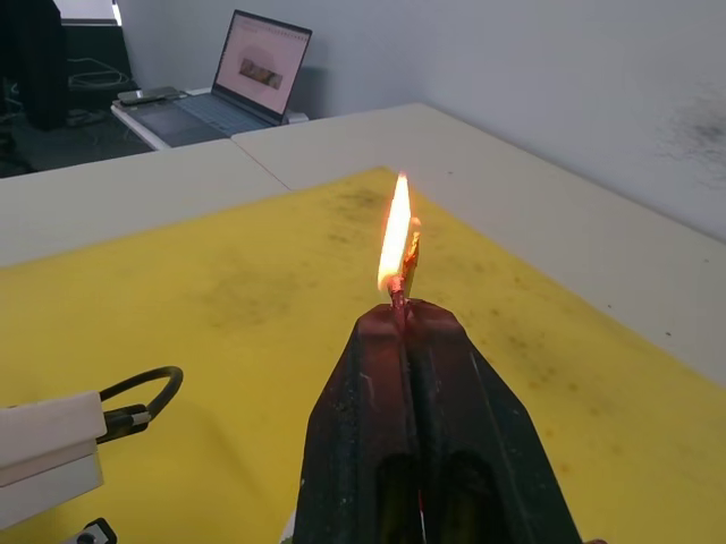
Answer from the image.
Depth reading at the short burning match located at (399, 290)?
9.8cm
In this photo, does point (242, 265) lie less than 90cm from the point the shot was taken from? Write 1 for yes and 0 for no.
1
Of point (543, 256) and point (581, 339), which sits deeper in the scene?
point (543, 256)
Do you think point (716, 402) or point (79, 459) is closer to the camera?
point (79, 459)
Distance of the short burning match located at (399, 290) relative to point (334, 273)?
27.5cm
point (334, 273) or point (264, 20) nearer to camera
point (334, 273)
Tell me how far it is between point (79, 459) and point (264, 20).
110.6cm
